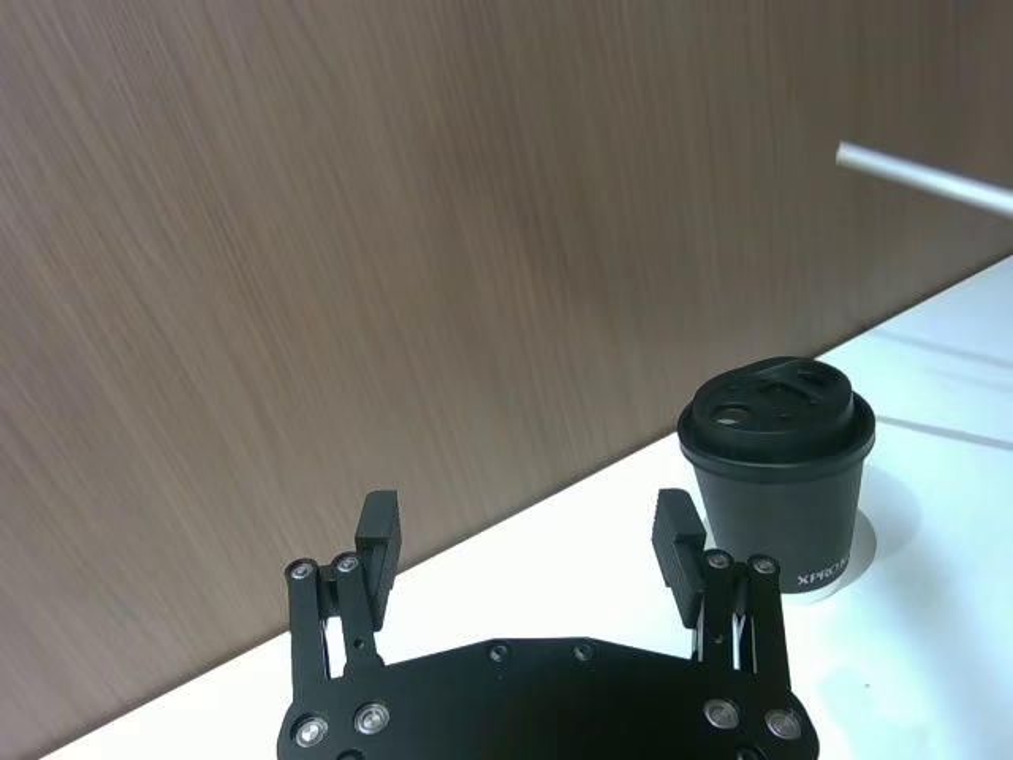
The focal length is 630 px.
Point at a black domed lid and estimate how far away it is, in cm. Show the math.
Pixel: (785, 412)
Endpoints: (679, 425), (869, 408)
Apparent size = sqrt((869 - 679)^2 + (425 - 408)^2) = 191 px
True size: about 8.5 cm
Depth = focal length * true size / apparent size = 630 * 8.5 / 191 = 28.0 cm
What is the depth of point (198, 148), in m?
0.30
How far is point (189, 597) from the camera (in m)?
0.37
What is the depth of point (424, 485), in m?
0.41
